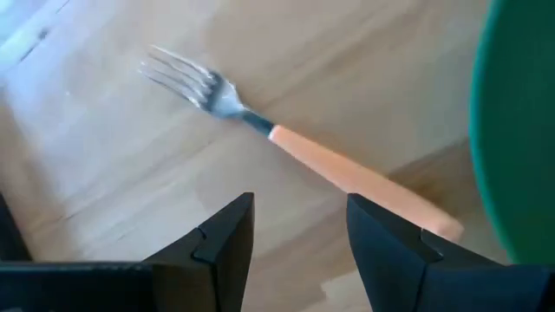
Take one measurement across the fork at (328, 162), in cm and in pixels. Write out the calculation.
Physical size ~ 21.6 cm
Opposite edges: (148, 54), (457, 239)
Size in the image = sqrt((457 - 148)**2 + (239 - 54)**2) = 360 px
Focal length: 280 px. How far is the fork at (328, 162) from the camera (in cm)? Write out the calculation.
Depth = focal length * physical size / size in the image = 280 * 21.6 / 360 = 16.8 cm
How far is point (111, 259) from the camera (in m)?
0.217
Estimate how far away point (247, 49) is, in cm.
17.1
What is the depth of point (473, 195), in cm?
14.3
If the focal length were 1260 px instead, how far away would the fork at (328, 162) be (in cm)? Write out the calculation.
Depth = focal length * physical size / size in the image = 1260 * 21.6 / 360 = 75.6 cm
